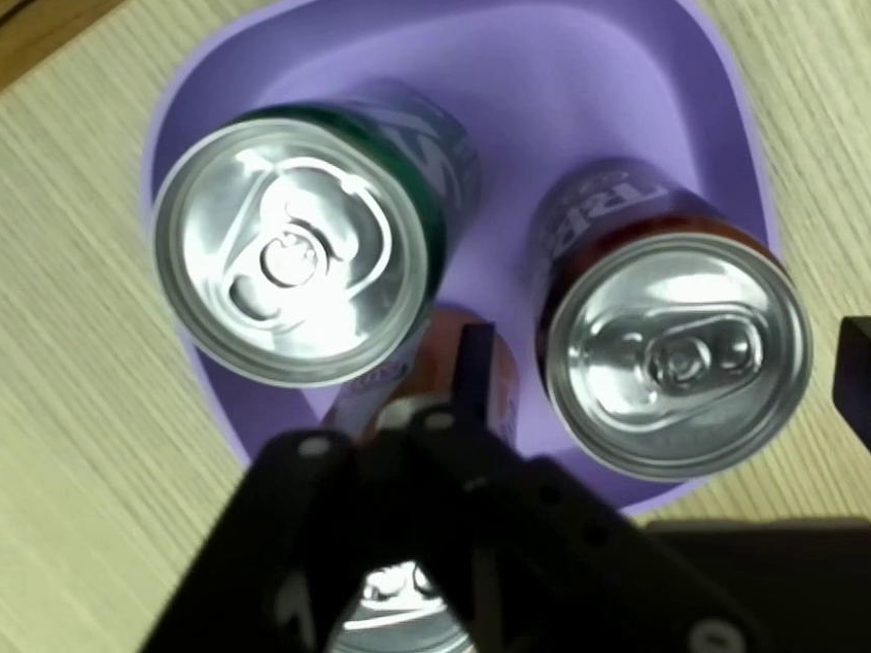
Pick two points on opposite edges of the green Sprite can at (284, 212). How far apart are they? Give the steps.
Real size ≈ 5.3 cm
Endpoints: (175, 165), (441, 280)
Size in the image = √((441 − 175)² + (280 − 165)²) = 290 px
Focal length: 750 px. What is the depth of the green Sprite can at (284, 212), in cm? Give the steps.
Distance from the camera = focal length × real size ÷ size in the image = 750 × 5.3 ÷ 290 = 13.7 cm
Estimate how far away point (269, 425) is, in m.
0.256
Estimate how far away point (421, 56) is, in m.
0.237
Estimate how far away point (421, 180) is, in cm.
15.1
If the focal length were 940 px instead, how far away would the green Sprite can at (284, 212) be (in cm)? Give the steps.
Distance from the camera = focal length × real size ÷ size in the image = 940 × 5.3 ÷ 290 = 17.2 cm
